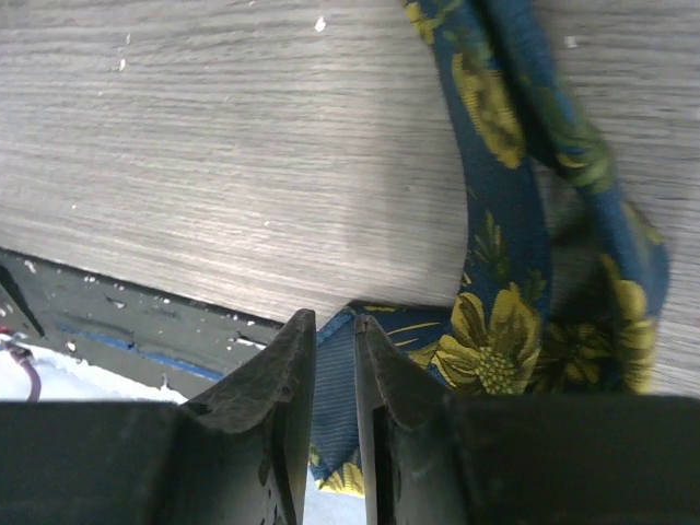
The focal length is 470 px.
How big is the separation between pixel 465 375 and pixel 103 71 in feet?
0.520

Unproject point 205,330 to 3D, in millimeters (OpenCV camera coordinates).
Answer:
(-78, 37, 254)

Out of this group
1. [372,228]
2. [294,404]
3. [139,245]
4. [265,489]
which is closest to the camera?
[265,489]

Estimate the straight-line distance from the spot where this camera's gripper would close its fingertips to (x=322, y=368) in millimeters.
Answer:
43

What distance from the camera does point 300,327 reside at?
12.7 cm

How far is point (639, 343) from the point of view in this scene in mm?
111

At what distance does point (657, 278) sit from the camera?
0.386ft

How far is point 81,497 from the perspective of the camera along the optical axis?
0.030 metres

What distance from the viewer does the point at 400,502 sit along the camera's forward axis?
6.0cm

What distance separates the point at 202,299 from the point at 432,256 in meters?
0.129

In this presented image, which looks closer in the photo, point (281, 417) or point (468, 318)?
point (281, 417)

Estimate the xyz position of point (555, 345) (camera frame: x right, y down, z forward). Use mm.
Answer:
(61, 24, 140)

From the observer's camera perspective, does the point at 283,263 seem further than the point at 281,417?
Yes

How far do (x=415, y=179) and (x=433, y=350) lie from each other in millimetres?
58

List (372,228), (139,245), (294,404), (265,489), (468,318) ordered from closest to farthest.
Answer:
(265,489)
(294,404)
(468,318)
(372,228)
(139,245)

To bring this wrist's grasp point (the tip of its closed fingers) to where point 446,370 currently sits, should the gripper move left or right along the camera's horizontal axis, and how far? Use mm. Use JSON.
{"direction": "right", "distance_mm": 34}

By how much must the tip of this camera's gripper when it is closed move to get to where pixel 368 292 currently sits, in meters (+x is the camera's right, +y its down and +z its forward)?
(0.012, -0.008, 0.034)

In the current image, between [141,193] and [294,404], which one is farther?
[141,193]

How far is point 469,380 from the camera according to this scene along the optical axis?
13.4 cm

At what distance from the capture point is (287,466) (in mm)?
78

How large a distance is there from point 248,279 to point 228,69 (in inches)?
3.67

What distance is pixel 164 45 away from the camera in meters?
0.147

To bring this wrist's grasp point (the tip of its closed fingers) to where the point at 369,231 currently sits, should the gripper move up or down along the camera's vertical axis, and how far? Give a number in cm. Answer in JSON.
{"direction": "up", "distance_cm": 3.1}

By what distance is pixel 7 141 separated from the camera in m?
0.217

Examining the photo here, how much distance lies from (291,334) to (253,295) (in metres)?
0.099

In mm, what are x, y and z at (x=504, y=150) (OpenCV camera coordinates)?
(34, -24, 103)

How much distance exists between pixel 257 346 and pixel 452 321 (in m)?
0.131
